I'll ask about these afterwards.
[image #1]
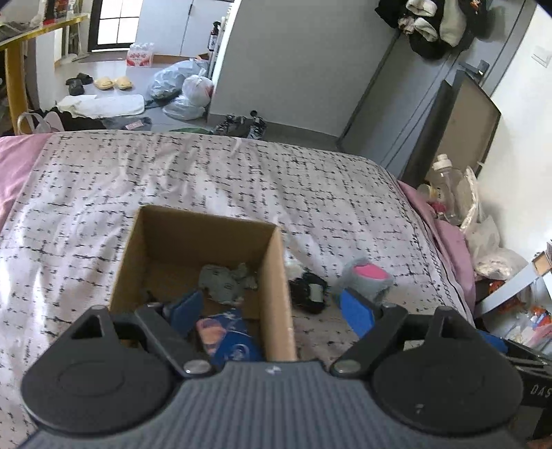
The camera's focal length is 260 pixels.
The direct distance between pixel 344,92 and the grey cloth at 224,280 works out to 159.0 centimeters.
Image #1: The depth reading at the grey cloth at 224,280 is 30.1 centimeters.
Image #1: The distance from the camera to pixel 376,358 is 6.0 centimeters.
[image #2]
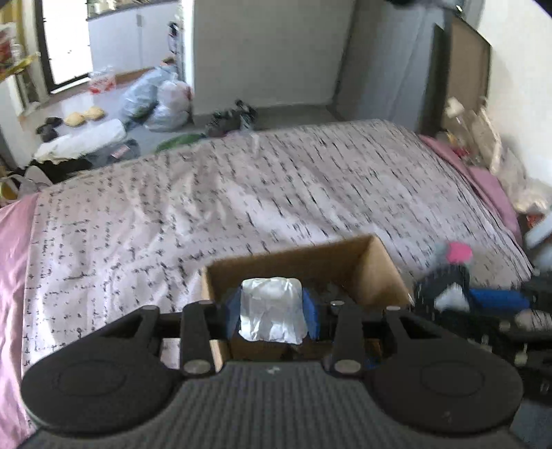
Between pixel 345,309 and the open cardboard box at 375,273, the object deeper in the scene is the open cardboard box at 375,273.
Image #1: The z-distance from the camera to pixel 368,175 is 62.8 centimeters.
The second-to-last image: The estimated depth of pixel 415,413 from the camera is 3.9 centimeters.
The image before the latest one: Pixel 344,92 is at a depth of 145.6 centimeters.
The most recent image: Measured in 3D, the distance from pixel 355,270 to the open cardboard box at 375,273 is 3.3 centimeters.
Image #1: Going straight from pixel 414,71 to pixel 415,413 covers 156.6 centimeters.
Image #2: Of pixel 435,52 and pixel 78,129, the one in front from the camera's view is pixel 435,52.
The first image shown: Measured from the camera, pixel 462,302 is 43.1 centimeters away.
